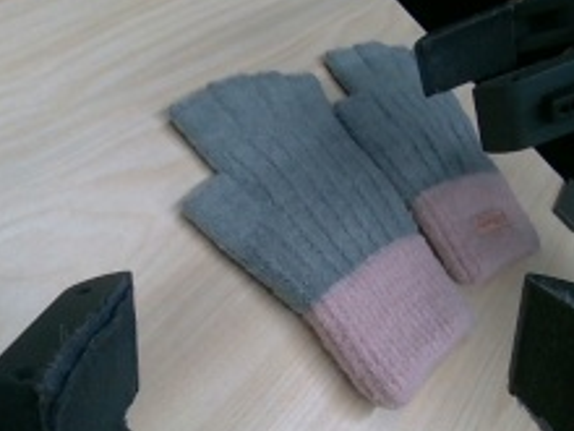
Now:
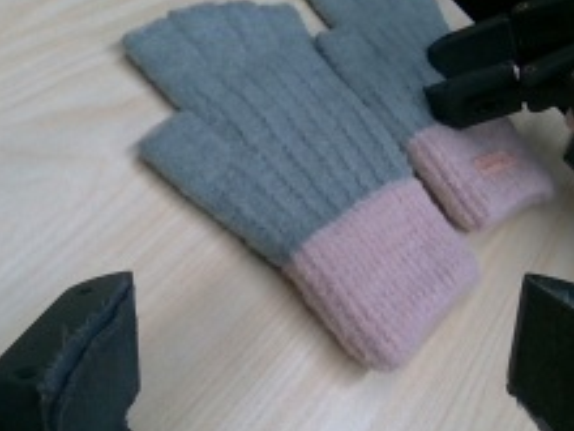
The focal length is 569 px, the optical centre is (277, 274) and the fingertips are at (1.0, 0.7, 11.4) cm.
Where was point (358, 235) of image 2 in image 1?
[370, 287]
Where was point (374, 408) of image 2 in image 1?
out of view
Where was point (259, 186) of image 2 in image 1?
[285, 243]
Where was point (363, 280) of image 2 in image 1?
[374, 328]
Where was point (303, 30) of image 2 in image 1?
[324, 97]
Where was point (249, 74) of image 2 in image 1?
[276, 139]
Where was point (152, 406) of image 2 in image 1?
out of view
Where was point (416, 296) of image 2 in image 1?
[419, 342]
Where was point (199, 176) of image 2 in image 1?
[234, 233]
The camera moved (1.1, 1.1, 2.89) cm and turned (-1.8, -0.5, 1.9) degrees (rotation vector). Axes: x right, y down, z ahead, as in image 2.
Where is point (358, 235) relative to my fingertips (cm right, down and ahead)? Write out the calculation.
In image 1: (370, 287)
Lens distortion: small
With the camera's turn undone = (370, 287) rotated by (1.8, 0.5, -1.9) degrees = (375, 266)
Disparity in y = 266 - 235 = 31 px
Pixels from centre = 266 - 274 = -8 px
Depth = (focal length * move down - pixels from centre * move ahead) / disparity = (569 * 1.1 - (-8) * 2.89) / 31 = (625.9 - (-23.12)) / 31 = 649.02 / 31 = 20.9 cm
Right of the camera = (x - centre x) * depth / focal length = (358 - 277) * 20.9 / 569 = 3.0 cm
Down from the camera = (y - centre y) * depth / focal length = (235 - 274) * 20.9 / 569 = -1.4 cm
From the fingertips = (right, down, depth) - fingertips = (3.0, -1.4, 20.9) - (1.0, 0.7, 11.4) = (2.0, -2.1, 9.5) cm
Is that point where the fingertips would close? no
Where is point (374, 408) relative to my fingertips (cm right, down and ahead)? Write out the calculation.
In image 1: out of view, so can't triangulate
Estimated depth: about 19.7 cm
Right of the camera = (x - centre x) * depth / focal length = (374 - 277) * 19.7 / 569 = 3.4 cm
Down from the camera = (y - centre y) * depth / focal length = (408 - 274) * 19.7 / 569 = 4.6 cm
From the fingertips = (right, down, depth) - fingertips = (3.4, 4.6, 19.7) - (1.0, 0.7, 11.4) = (2.4, 3.9, 8.3) cm
Is that point where the fingertips would close? no
